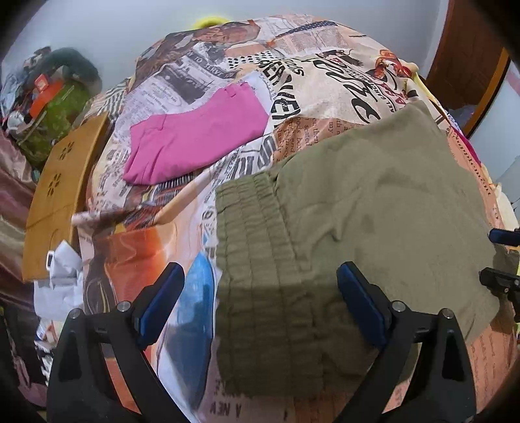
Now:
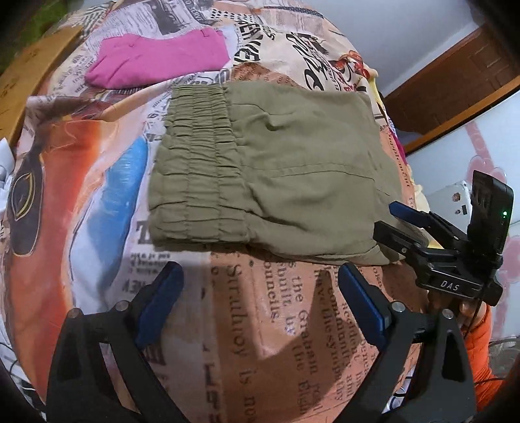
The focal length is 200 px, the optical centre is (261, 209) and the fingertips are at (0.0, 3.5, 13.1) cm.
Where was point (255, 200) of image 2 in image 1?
[329, 339]
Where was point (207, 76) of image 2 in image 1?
[251, 148]
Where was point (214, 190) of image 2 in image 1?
[283, 331]
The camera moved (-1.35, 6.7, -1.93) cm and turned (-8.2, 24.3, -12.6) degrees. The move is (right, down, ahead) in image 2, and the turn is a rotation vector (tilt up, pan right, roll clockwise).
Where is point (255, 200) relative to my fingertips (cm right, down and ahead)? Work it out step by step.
Match in image 1: (329, 339)
Lens distortion: too large to triangulate
Depth ≈ 12.2 cm
Right of the camera = (x - centre x) × depth / focal length = (255 - 261) × 12.2 / 200 = -0.4 cm
Down from the camera = (y - centre y) × depth / focal length = (200 - 209) × 12.2 / 200 = -0.5 cm
From the fingertips = (right, down, depth) - fingertips = (-0.4, -0.5, 12.2) - (0.0, 3.5, 13.1) = (-0.4, -4.0, -0.9) cm
Between the fingers? no
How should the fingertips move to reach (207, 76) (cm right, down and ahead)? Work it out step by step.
Match in image 1: (251, 148)
Lens distortion: too large to triangulate
Depth ≈ 23.4 cm
Right of the camera ≈ -7.7 cm
Down from the camera ≈ -19.2 cm
From the fingertips = (right, down, depth) - fingertips = (-7.7, -19.2, 23.4) - (0.0, 3.5, 13.1) = (-7.7, -22.7, 10.3) cm
Between the fingers? no
